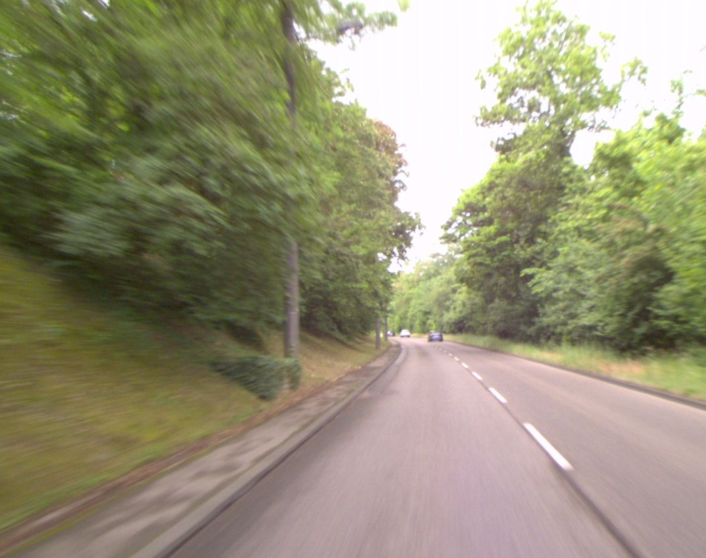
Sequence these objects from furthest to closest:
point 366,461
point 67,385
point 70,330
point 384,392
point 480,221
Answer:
1. point 480,221
2. point 384,392
3. point 70,330
4. point 67,385
5. point 366,461

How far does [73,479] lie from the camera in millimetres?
6106

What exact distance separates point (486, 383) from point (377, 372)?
18.2 feet

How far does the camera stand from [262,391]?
467 inches

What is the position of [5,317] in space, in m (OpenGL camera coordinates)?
(-4.63, -0.58, -9.16)

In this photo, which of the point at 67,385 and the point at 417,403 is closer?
the point at 67,385

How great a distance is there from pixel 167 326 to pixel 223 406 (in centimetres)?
333

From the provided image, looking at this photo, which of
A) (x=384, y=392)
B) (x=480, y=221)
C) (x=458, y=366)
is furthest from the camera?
(x=480, y=221)

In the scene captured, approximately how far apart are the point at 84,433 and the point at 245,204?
4.56 metres

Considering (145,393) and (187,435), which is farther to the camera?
(145,393)

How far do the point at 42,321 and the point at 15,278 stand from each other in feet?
5.91

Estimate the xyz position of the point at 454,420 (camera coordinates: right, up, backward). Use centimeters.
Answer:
(194, -261, -1085)

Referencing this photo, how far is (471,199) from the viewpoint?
129ft

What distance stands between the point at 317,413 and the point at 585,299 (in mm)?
14419

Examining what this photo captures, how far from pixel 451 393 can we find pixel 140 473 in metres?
10.0

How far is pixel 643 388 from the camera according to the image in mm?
13170

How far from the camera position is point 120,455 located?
7.12 meters

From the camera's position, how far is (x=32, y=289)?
35.9ft

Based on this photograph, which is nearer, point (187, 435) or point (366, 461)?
point (366, 461)

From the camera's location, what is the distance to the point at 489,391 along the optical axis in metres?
15.3

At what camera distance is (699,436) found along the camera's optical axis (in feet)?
26.6

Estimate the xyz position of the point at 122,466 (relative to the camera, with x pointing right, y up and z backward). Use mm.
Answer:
(-2407, -2036, -6833)

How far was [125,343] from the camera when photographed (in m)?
10.8
